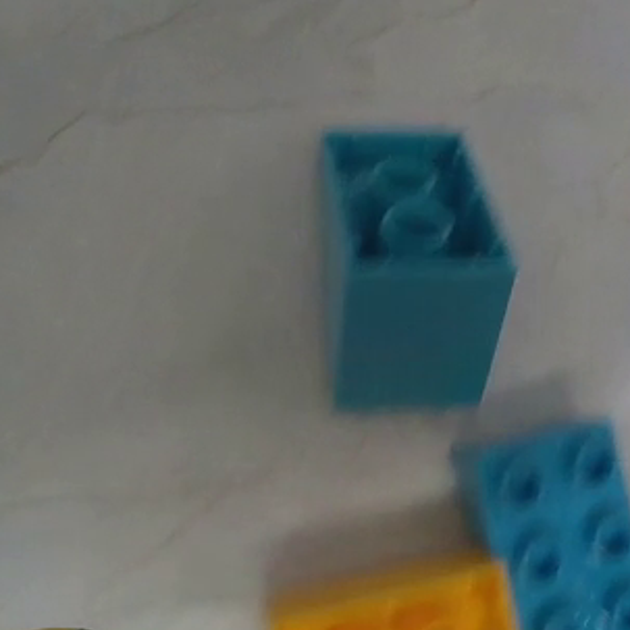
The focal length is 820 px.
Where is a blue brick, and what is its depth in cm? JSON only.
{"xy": [421, 269], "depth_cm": 14.4}
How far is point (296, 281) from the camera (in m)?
0.18
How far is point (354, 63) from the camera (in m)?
0.18
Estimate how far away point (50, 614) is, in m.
0.17
